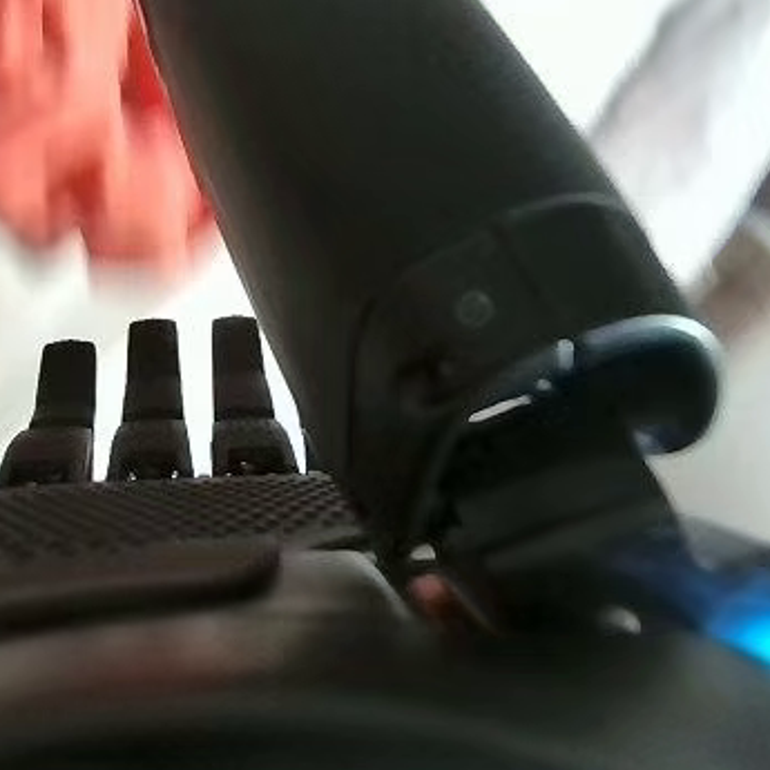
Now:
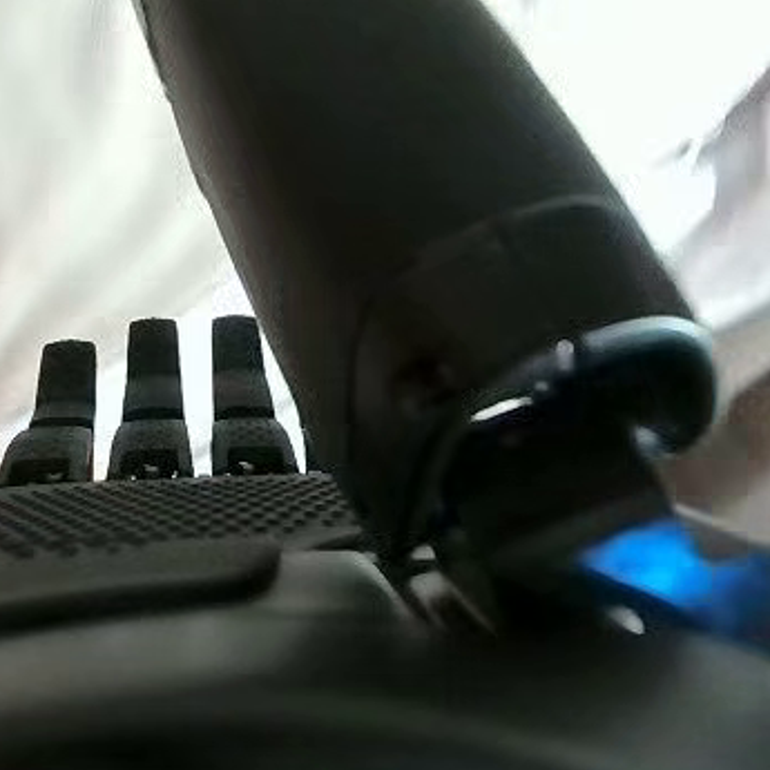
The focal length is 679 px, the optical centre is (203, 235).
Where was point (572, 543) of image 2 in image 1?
on the gripper
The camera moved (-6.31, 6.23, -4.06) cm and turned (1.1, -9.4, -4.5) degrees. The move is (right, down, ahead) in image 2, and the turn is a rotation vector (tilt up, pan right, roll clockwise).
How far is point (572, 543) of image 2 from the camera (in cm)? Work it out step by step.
In image 1: it moves with the camera, so can't triangulate
Depth by eye ~ 4.8 cm
